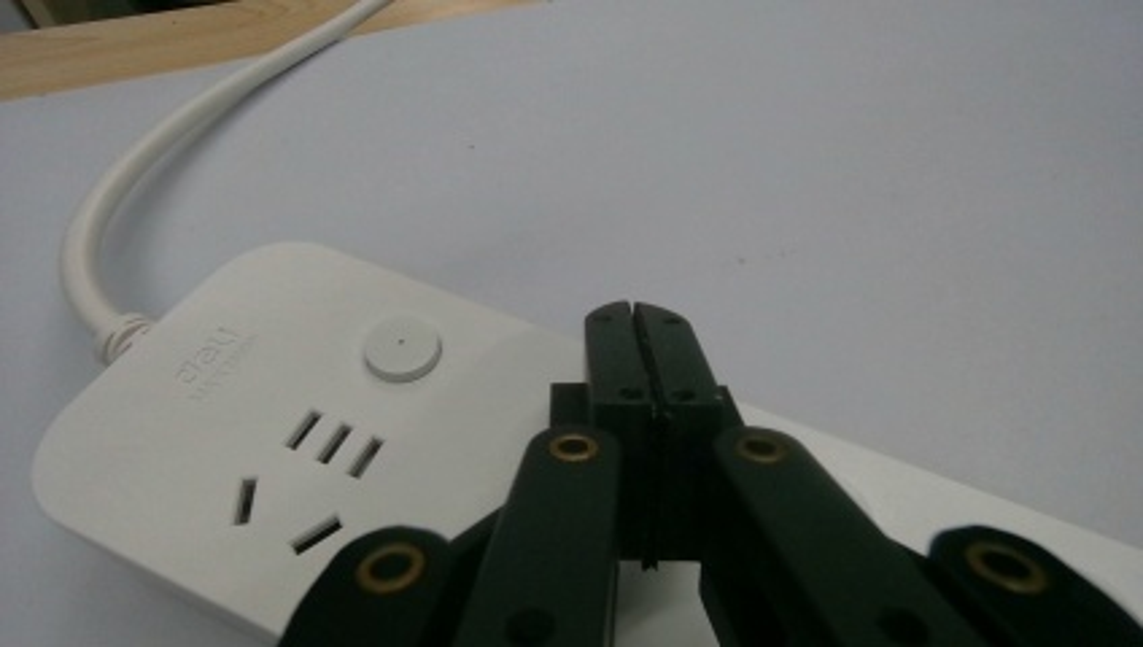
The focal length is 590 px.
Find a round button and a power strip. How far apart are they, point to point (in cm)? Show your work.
Round button: at (403, 354), depth ≈ 11.1 cm
Power strip: at (273, 416), depth ≈ 10.3 cm
Offset in the image plane ≈ 2.3 cm
Depth offset = 11.1 − 10.3 = 0.8 cm
Straight-line distance = √(offset in the image plane² + depth offset²) = √(2.3² + 0.8²) = 2.4 cm
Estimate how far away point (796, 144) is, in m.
0.219
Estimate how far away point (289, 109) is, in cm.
20.6
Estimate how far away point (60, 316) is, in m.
0.148
